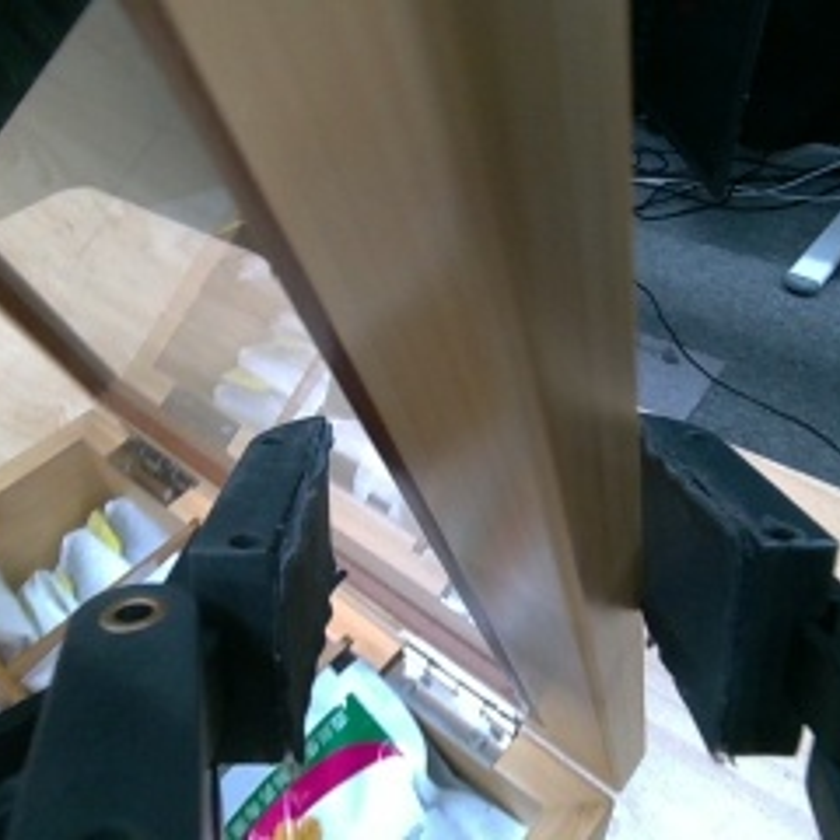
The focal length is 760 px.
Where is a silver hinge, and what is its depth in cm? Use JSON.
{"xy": [446, 694], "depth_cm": 20.3}
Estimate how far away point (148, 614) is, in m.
0.066
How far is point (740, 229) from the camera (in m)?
1.690
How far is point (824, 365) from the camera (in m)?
1.360
